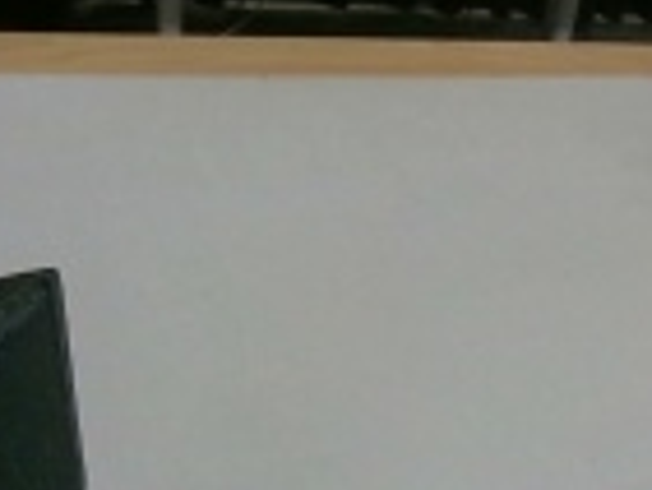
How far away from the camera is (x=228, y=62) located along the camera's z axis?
1.657ft

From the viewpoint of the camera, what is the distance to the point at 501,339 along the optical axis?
0.961 ft

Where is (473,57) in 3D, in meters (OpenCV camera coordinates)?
(0.083, -0.104, 0.552)

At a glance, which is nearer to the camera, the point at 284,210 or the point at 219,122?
the point at 284,210

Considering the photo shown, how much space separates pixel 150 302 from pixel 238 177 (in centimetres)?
8.2

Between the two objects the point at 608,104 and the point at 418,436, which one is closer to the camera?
the point at 418,436

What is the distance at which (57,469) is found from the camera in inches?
3.28

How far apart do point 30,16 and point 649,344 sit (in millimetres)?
1674

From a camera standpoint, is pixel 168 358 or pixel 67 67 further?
pixel 67 67

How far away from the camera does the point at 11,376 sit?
0.256ft

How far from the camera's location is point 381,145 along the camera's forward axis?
0.40 m

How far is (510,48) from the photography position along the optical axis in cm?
57.4

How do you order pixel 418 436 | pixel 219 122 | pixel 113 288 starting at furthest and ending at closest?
1. pixel 219 122
2. pixel 113 288
3. pixel 418 436

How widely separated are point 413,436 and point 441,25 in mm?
2208

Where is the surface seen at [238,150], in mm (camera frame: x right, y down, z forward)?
(-31, -35, 380)

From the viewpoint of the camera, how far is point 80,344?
0.27 metres

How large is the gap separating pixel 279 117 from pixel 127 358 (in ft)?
0.53

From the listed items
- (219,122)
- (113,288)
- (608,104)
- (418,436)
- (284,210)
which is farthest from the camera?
(608,104)

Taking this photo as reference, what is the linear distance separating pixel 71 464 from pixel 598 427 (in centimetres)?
20.3

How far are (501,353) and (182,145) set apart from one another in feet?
0.51

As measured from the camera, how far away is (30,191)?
0.34 meters

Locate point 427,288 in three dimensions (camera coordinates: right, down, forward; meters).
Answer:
(0.033, 0.014, 0.312)

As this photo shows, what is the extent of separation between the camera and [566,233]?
35.2cm
